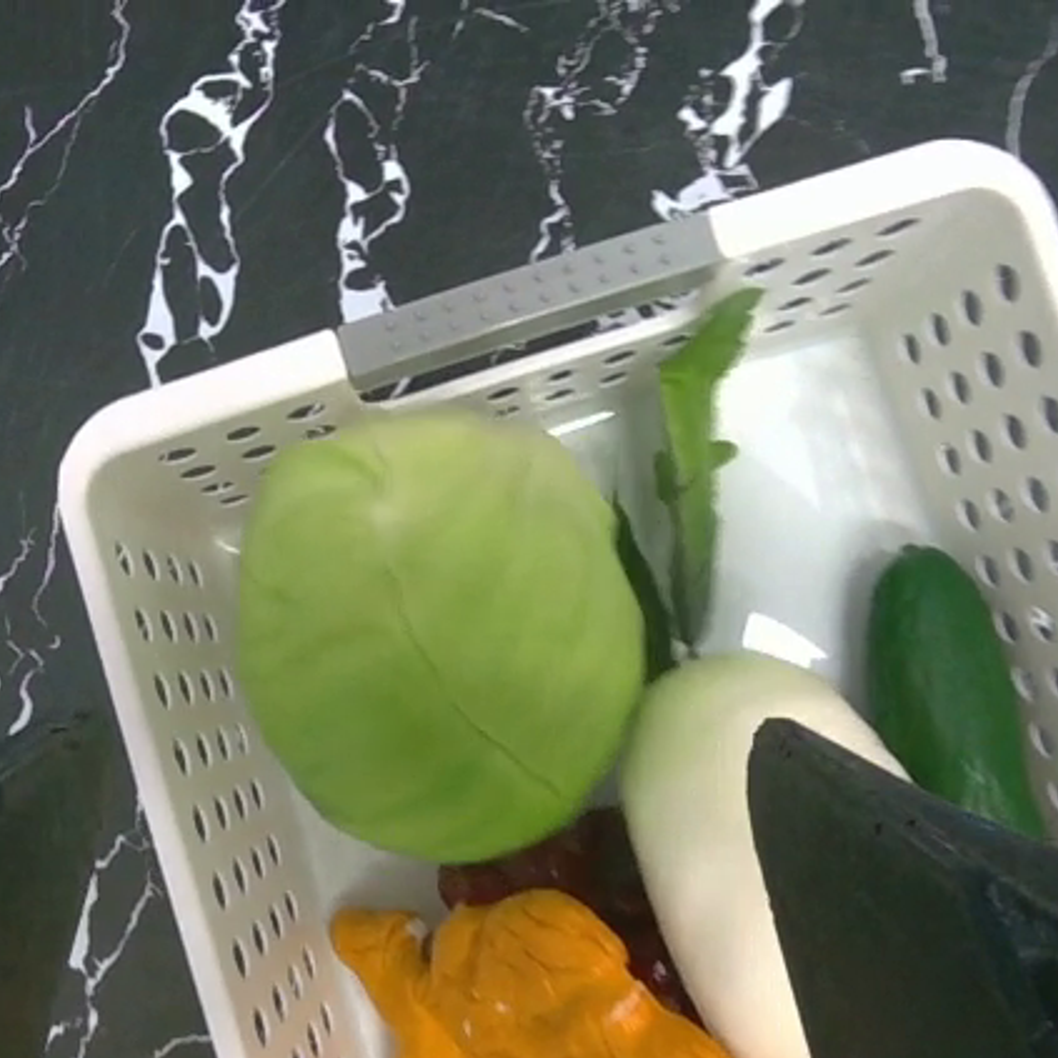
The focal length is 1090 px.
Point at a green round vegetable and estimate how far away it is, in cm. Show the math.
Location: (441, 624)
Endpoints: (238, 637), (641, 637)
Apparent size = 641 - 238 = 403 px
Real size ~ 8.3 cm
Distance from the camera = focal length * real size / apparent size = 1090 * 8.3 / 403 = 22.4 cm
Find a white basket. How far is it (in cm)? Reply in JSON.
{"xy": [921, 406], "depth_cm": 27.3}
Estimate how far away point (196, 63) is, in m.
0.311
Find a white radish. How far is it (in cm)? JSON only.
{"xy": [721, 694], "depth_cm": 22.2}
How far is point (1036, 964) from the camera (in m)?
0.078
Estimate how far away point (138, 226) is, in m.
0.309
